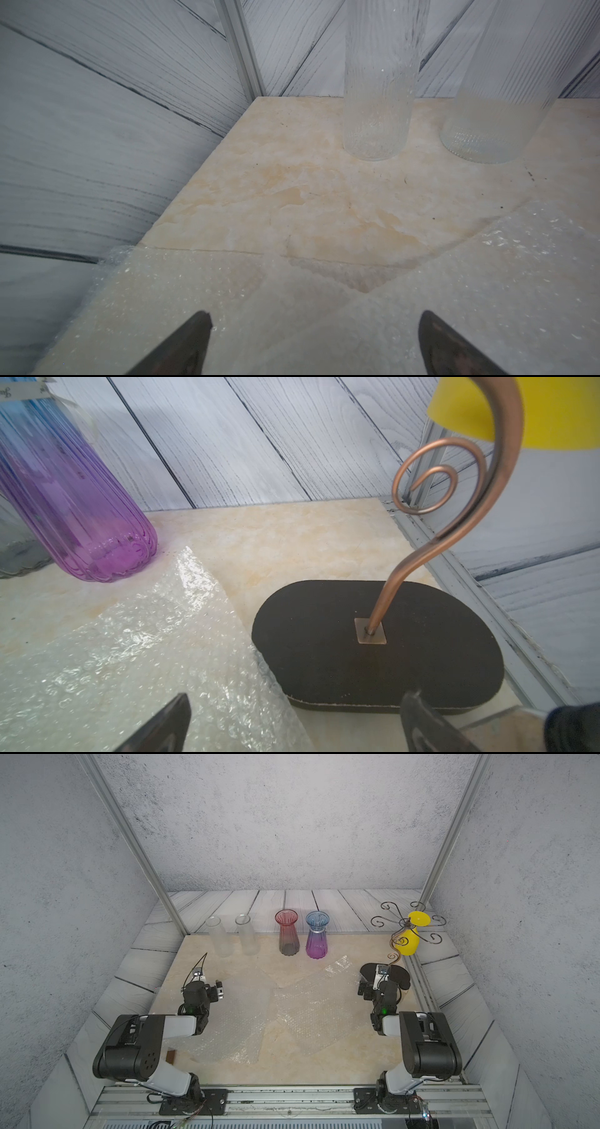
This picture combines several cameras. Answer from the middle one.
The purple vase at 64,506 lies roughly 28.7 centimeters from the fingertips.
